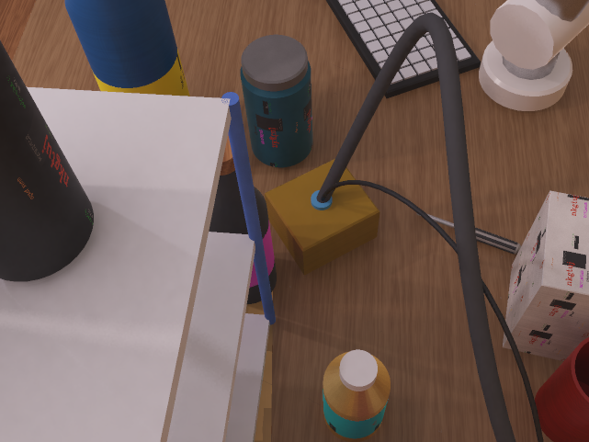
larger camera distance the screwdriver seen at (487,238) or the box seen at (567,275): The screwdriver
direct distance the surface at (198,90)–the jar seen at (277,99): 209 mm
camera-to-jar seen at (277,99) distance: 687 mm
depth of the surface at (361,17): 894 mm
